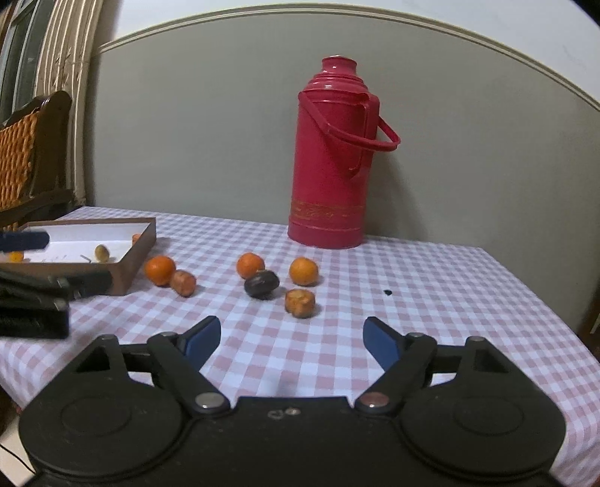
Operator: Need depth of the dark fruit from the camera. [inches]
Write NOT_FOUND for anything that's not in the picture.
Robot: ~12.4 inches
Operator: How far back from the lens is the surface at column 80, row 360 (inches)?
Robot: ~2.6 inches
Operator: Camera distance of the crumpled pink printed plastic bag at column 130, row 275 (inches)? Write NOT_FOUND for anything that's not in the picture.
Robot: NOT_FOUND
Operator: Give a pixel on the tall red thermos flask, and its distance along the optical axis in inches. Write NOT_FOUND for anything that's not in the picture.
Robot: column 329, row 168, 18.0 inches
